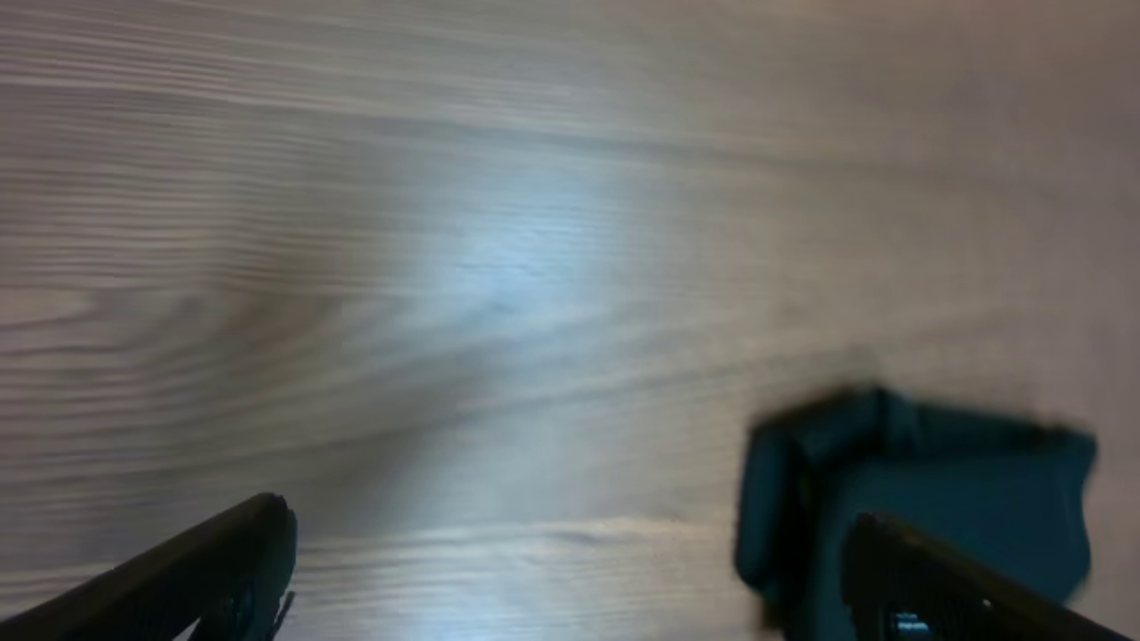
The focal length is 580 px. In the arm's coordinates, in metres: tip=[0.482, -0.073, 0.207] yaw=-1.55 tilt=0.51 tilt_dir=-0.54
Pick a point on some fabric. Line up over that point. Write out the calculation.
Fabric: at (975, 474)
Going straight down, the gripper lands at: (453, 377)
Offset right in the image ≈ 0.291 m
Offset up in the image ≈ -0.058 m
Image right, in the arm's axes = (cos(yaw), sin(yaw)) = (cos(-1.55), sin(-1.55)) = (0.021, -1.000)
Image up, in the arm's axes = (-sin(yaw), cos(yaw)) = (1.000, 0.021)
Move = offset right · image right + offset up · image up = 0.291 · (0.021, -1.000) + (-0.058) · (1.000, 0.021) = (-0.052, -0.292) m
New position = tip + move = (0.482, -0.073) + (-0.052, -0.292) = (0.430, -0.365) m
Length of the move = √((-0.052)² + (-0.292)²) = 0.297 m
Lined up already (within 0.02 m)? 0.297 ≥ 0.02, so no
